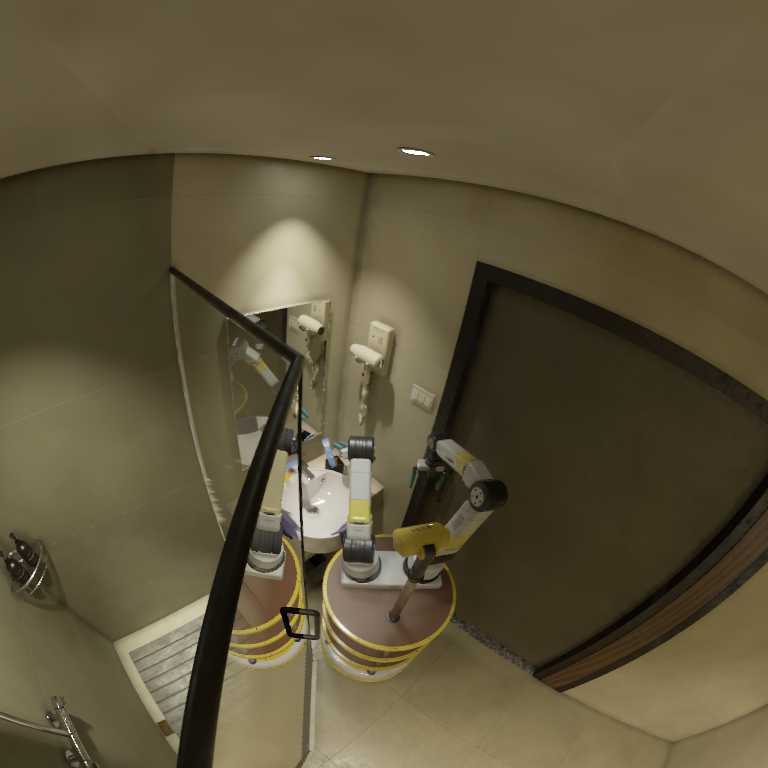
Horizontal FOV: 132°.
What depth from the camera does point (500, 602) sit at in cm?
159.9

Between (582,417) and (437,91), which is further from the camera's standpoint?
(582,417)

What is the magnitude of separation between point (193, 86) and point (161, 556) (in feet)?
6.259

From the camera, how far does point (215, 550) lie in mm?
1627

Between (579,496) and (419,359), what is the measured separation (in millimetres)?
903

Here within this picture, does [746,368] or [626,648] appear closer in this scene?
[746,368]

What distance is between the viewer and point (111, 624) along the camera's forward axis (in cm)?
113.3

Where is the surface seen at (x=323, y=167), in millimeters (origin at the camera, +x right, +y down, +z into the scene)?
(-242, -865, 1129)

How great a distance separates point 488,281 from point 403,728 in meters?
2.350

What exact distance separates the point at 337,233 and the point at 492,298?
717mm

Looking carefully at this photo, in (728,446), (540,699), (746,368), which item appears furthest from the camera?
(540,699)

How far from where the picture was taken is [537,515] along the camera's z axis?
4.297 ft

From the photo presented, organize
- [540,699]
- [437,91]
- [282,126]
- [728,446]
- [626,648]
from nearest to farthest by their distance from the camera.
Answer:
[437,91] → [282,126] → [728,446] → [626,648] → [540,699]

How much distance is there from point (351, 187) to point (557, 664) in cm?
279.8

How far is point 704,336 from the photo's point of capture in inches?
25.87

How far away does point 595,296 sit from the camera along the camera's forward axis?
0.877m

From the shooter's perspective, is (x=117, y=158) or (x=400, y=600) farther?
(x=400, y=600)

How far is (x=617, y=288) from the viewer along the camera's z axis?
820mm

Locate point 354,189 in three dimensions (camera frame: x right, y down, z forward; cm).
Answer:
(-12.9, -85.3, 129.4)

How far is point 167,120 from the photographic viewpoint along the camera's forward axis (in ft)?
1.193

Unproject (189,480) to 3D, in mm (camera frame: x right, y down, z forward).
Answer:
(-893, 443, 1315)

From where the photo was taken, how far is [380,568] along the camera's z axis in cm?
124.3

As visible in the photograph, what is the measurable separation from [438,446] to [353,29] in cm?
124.4
